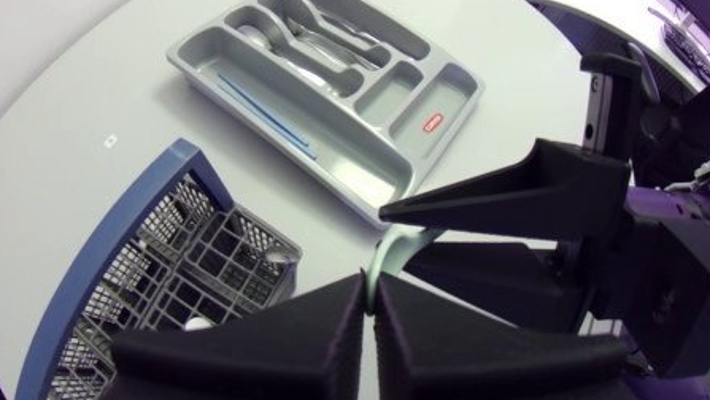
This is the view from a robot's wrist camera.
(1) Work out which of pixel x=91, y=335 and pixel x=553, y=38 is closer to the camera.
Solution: pixel x=91, y=335
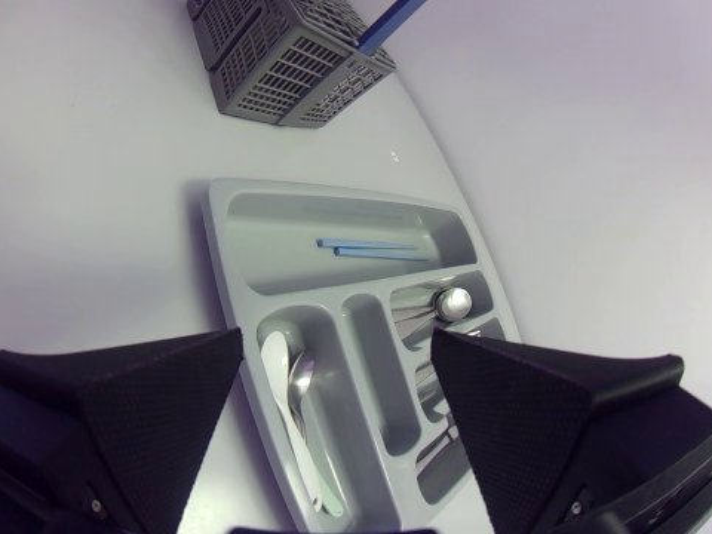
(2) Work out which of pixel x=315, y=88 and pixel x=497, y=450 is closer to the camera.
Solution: pixel x=497, y=450
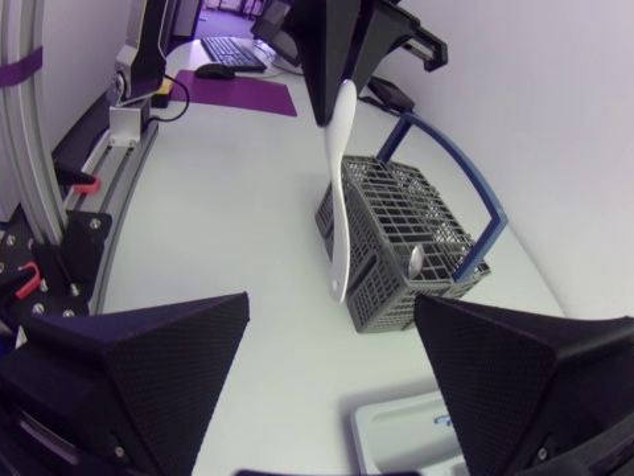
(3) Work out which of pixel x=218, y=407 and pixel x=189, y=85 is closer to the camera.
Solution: pixel x=218, y=407
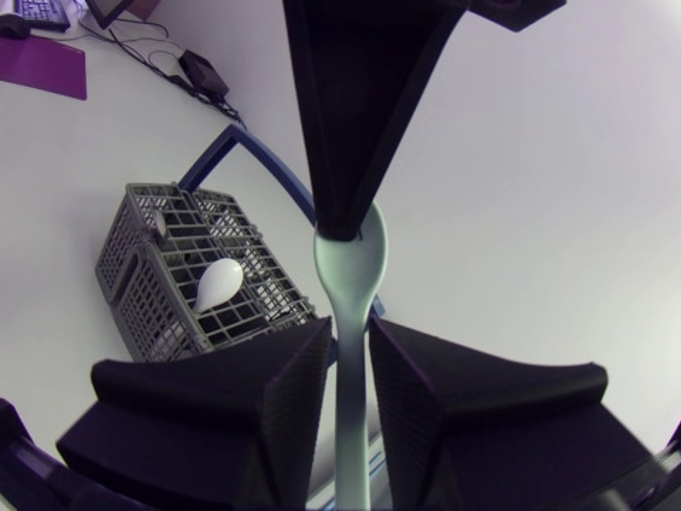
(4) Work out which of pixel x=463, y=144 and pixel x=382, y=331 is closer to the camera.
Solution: pixel x=382, y=331
